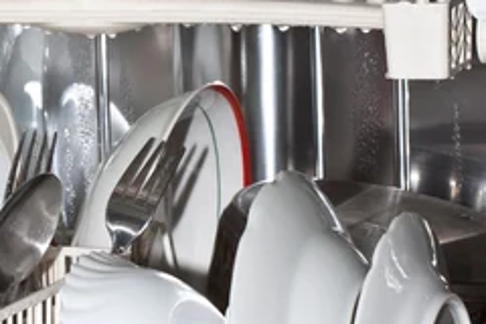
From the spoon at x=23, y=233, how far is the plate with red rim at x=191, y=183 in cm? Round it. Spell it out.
fifteen centimetres
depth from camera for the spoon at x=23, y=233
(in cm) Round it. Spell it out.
one hundred forty-six centimetres
